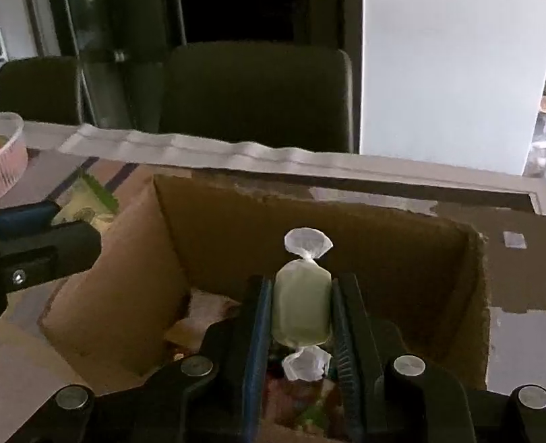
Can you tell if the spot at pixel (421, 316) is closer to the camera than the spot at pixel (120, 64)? yes
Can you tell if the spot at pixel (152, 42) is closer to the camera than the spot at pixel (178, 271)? no
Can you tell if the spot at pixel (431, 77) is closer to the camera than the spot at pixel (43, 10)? yes
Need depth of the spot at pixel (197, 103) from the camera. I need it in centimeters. 75.1
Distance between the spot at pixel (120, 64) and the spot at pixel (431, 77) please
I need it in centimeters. 137.1
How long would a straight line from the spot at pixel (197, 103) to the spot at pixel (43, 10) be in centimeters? 151.5
